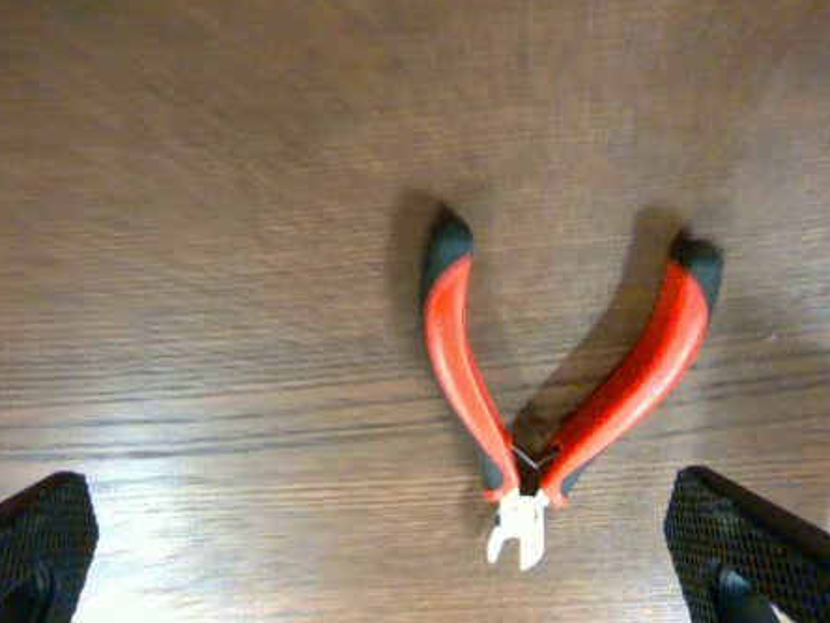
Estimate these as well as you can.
Estimate how much forward motion is left before the fingertips come level with the pliers. Answer in a sentence.
Answer: The forward offset of the pliers from the gripper's fingertips along the tool axis is 6.3 cm.
For alignment with the pliers, would you move the gripper left or right? Answer in a sentence.
Answer: To line up with the pliers, the gripper must shift right.
